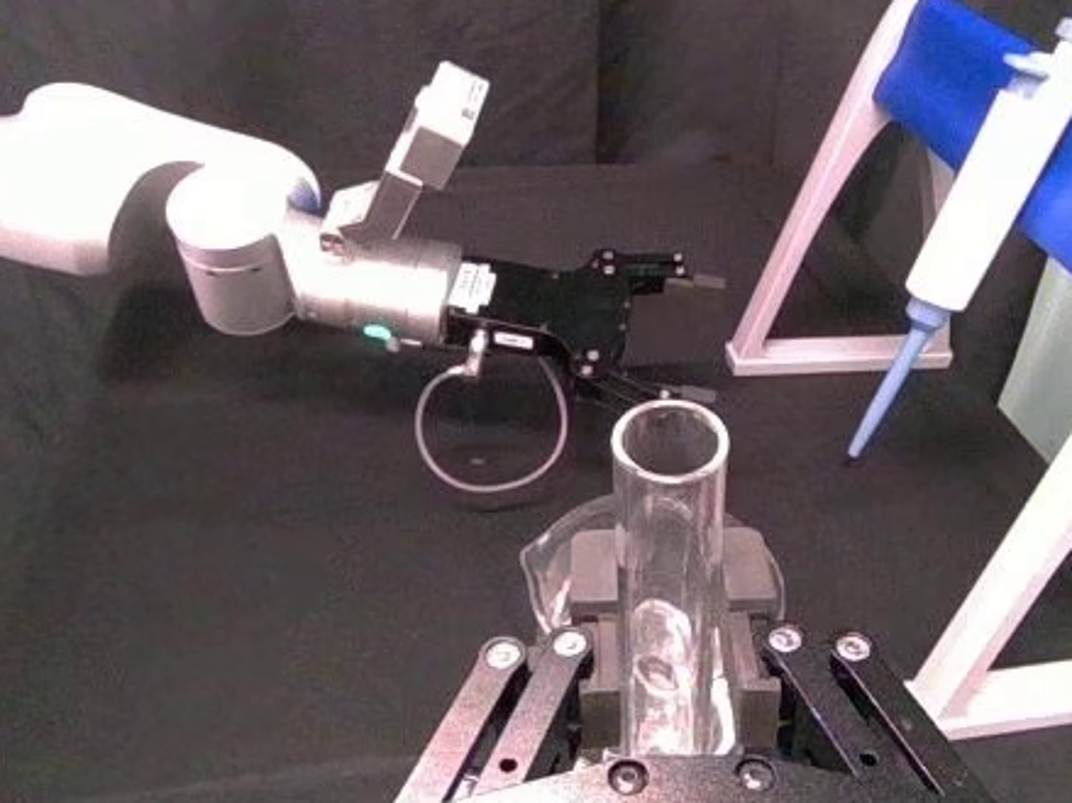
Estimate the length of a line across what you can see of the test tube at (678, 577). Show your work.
True span ≈ 1.5 cm
Endpoints: (619, 577), (721, 577)
Span in pixels = 721 - 619 = 102 px
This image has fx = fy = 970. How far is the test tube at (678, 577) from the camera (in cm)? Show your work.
Depth = focal length · true span / span in pixels = 970 · 1.5 / 102 = 14.3 cm
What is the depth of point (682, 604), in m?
0.140
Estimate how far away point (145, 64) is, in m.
0.862
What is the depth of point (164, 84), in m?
0.872
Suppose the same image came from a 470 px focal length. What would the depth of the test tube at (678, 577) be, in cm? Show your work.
Depth = focal length · true span / span in pixels = 470 · 1.5 / 102 = 6.9 cm
